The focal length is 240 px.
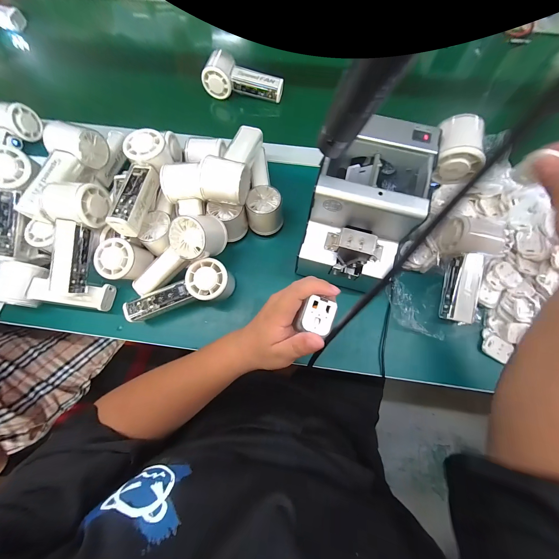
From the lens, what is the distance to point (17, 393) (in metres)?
0.490

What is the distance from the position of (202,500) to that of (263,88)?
0.616m

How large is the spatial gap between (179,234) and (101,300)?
6.36 inches

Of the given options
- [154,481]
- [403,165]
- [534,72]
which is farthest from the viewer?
[534,72]

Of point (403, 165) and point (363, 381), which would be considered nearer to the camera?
point (403, 165)

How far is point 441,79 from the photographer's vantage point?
70.3 cm

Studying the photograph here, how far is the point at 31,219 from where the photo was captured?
0.336m

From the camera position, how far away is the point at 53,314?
13.81 inches

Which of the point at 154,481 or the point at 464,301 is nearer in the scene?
the point at 154,481

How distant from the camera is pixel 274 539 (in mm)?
169

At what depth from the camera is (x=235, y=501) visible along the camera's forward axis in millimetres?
189

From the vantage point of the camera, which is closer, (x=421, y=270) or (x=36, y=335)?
(x=421, y=270)

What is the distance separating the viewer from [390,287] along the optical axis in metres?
0.382

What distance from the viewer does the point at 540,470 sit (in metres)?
0.227

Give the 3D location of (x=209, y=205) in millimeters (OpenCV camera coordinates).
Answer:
(-103, -109, 358)

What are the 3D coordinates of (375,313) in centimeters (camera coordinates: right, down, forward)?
(14.7, 5.3, 37.3)

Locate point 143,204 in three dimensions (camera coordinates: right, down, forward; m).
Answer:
(-0.189, -0.105, 0.337)

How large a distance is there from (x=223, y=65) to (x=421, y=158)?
407 millimetres

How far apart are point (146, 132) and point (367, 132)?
11.94 inches

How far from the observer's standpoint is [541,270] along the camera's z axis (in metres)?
0.354

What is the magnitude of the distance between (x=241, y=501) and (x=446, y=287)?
0.372 m

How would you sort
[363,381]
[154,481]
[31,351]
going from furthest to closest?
[31,351]
[363,381]
[154,481]

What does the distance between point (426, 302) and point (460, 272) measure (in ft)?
0.206
